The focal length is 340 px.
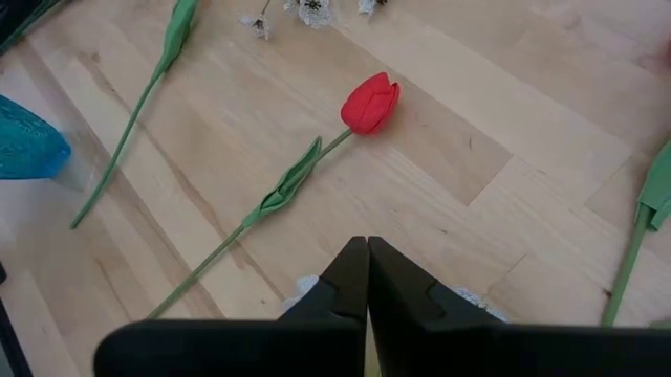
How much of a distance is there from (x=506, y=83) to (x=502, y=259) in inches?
4.92

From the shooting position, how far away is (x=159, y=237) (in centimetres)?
30.2

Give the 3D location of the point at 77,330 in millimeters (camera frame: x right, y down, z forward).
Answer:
(-239, 129, 308)

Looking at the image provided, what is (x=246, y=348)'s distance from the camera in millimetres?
34

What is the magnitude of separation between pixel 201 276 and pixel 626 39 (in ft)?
1.17

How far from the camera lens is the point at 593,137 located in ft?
0.71

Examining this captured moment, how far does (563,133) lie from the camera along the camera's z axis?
22.3cm

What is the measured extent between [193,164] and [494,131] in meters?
0.25

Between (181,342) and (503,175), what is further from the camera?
(503,175)

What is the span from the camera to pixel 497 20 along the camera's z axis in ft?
0.83

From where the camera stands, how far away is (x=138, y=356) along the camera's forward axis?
35 mm

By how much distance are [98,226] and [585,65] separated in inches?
17.05

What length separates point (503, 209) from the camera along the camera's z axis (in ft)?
0.74

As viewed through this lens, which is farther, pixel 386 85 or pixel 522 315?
pixel 386 85

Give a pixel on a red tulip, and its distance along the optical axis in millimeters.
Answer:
(369,104), 237 millimeters

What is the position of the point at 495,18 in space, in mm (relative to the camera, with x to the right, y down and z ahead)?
(121, -131, 254)

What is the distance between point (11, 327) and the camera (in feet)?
1.09

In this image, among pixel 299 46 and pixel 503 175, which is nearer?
pixel 503 175
